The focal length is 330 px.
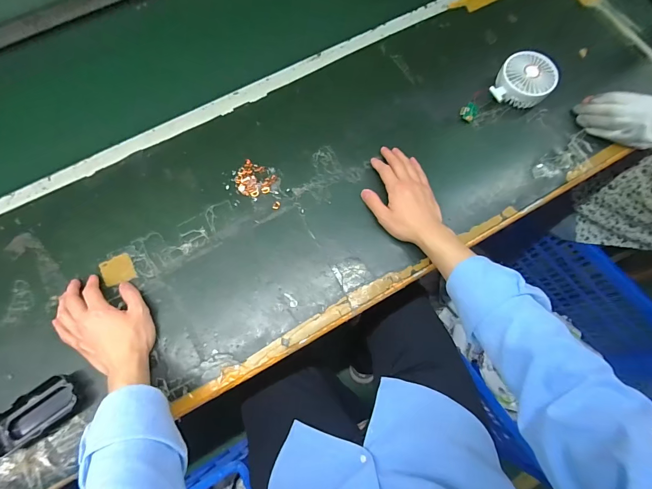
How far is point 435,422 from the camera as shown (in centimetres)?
49.9

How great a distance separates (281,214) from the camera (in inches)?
20.42

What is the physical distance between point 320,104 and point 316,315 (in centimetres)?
35.9

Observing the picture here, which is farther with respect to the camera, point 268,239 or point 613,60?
point 613,60

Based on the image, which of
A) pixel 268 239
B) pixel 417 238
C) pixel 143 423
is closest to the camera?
pixel 143 423

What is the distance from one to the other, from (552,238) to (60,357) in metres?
1.078

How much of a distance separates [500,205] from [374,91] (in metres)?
0.285

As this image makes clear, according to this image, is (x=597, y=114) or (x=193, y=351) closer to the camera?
(x=193, y=351)

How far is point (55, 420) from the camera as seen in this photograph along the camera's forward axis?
42.7cm

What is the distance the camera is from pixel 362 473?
19.14 inches

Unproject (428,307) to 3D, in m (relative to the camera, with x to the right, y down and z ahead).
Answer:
(0.199, 0.124, 0.645)

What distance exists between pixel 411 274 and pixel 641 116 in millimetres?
421

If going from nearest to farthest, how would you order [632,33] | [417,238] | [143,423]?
[143,423], [417,238], [632,33]

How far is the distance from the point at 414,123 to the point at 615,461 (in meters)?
0.487

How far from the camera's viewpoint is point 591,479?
0.260m

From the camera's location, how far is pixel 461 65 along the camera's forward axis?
22.48 inches

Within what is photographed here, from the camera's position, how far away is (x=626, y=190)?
675 mm

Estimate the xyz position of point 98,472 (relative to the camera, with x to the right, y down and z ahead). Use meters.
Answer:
(-0.205, 0.205, 0.299)

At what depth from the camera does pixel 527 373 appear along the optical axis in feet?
1.092

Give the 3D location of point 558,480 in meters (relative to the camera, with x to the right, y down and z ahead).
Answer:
(0.203, 0.206, 0.289)

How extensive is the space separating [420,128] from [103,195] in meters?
0.527

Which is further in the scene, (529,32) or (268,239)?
(529,32)

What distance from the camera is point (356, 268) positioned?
0.498 meters
